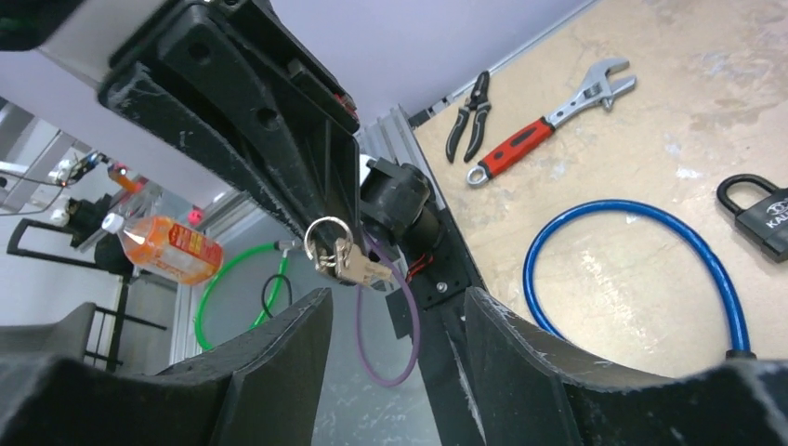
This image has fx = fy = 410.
Would the camera flash's light be weaker by the time it reached the black padlock at (762, 222) than at the key at (357, 269)?
Yes
If the picture were rotated 270 degrees clockwise, would the key at (357, 269) appear below or above the black padlock at (762, 222)?
Below
If the box drawn around the black padlock at (762, 222) is expanded until it covers the key at (357, 269) too, which vertical edge of the box stays where it was, the left or right one?
Right
